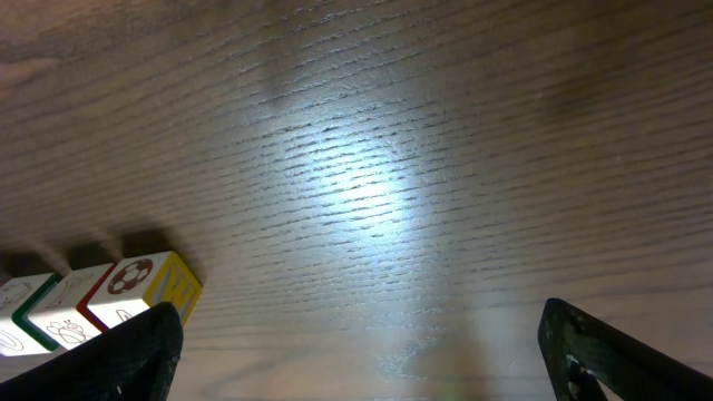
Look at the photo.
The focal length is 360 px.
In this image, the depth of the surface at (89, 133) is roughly 140 mm.
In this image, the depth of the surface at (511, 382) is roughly 219 mm.
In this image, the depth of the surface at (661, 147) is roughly 124 mm.
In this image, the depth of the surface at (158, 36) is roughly 116 mm.
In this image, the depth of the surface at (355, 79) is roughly 120 mm.
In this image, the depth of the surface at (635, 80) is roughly 112 mm.
